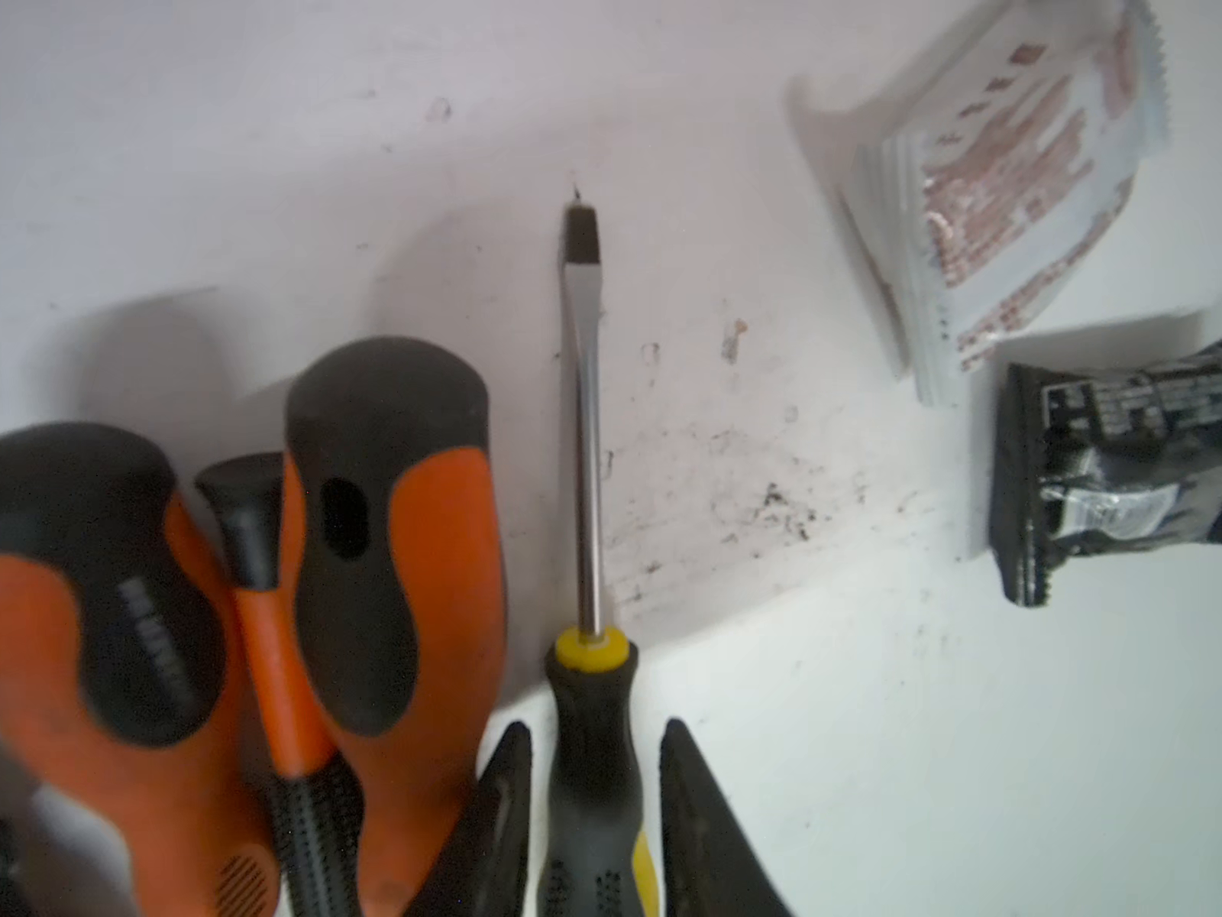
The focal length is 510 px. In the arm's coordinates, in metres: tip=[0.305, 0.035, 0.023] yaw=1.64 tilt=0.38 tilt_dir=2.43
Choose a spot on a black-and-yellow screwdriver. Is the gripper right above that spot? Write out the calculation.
Black-and-yellow screwdriver: pixel (589, 445)
Where the gripper would land: (591, 747)
Error right in the image ≈ 0.002 m
Error up in the image ≈ 0.051 m
Image right, in the arm's axes = (cos(yaw), sin(yaw)) = (cos(1.64), sin(1.64)) = (-0.069, 0.998)
Image up, in the arm's axes = (-sin(yaw), cos(yaw)) = (-0.998, -0.069)
Move = error right * image right + error up * image up = 0.002 * (-0.069, 0.998) + 0.051 * (-0.998, -0.069) = (-0.051, -0.002) m
Target = tip + move = (0.305, 0.035) + (-0.051, -0.002) = (0.254, 0.033) m
Length of the move = sqrt((-0.051)^2 + (-0.002)^2) = 0.051 m
Lined up (within 0.02 m)? 0.051 >= 0.02, so no
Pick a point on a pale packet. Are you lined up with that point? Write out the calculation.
Pale packet: pixel (1005, 222)
Where the gripper would land: (591, 747)
Error right in the image ≈ 0.073 m
Error up in the image ≈ 0.088 m
Image right, in the arm's axes = (cos(yaw), sin(yaw)) = (cos(1.64), sin(1.64)) = (-0.069, 0.998)
Image up, in the arm's axes = (-sin(yaw), cos(yaw)) = (-0.998, -0.069)
Move = error right * image right + error up * image up = 0.073 * (-0.069, 0.998) + 0.088 * (-0.998, -0.069) = (-0.093, 0.067) m
Target = tip + move = (0.305, 0.035) + (-0.093, 0.067) = (0.212, 0.102) m
Length of the move = sqrt((-0.093)^2 + 0.067^2) = 0.115 m
Lined up (within 0.02 m)? 0.115 >= 0.02, so no
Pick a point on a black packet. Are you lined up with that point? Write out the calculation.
Black packet: pixel (1133, 468)
Where the gripper would land: (591, 747)
Error right in the image ≈ 0.124 m
Error up in the image ≈ 0.044 m
Image right, in the arm's axes = (cos(yaw), sin(yaw)) = (cos(1.64), sin(1.64)) = (-0.069, 0.998)
Image up, in the arm's axes = (-sin(yaw), cos(yaw)) = (-0.998, -0.069)
Move = error right * image right + error up * image up = 0.124 * (-0.069, 0.998) + 0.044 * (-0.998, -0.069) = (-0.052, 0.121) m
Target = tip + move = (0.305, 0.035) + (-0.052, 0.121) = (0.253, 0.156) m
Length of the move = sqrt((-0.052)^2 + 0.121^2) = 0.132 m
Lined up (within 0.02 m)? 0.132 >= 0.02, so no
